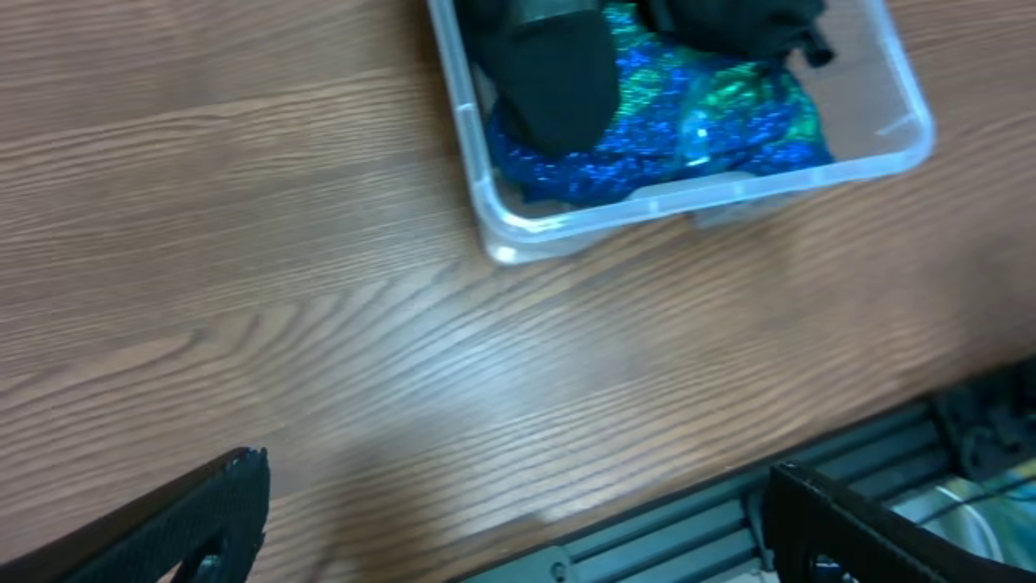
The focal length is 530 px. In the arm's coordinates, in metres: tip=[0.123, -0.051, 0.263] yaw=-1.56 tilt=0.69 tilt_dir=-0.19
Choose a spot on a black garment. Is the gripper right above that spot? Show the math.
Black garment: pixel (750, 29)
Where the gripper would land: (452, 426)
Error right in the image ≈ 0.155 m
Error up in the image ≈ 0.226 m
Image right, in the arm's axes = (cos(yaw), sin(yaw)) = (cos(-1.56), sin(-1.56)) = (0.011, -1.000)
Image up, in the arm's axes = (-sin(yaw), cos(yaw)) = (1.000, 0.011)
Move = error right × image right + error up × image up = 0.155 × (0.011, -1.000) + 0.226 × (1.000, 0.011) = (0.228, -0.153) m
Target = tip + move = (0.123, -0.051) + (0.228, -0.153) = (0.351, -0.204) m
Distance to move = √(0.228² + (-0.153)²) = 0.275 m
Lined up (within 0.02 m)? 0.275 ≥ 0.02, so no
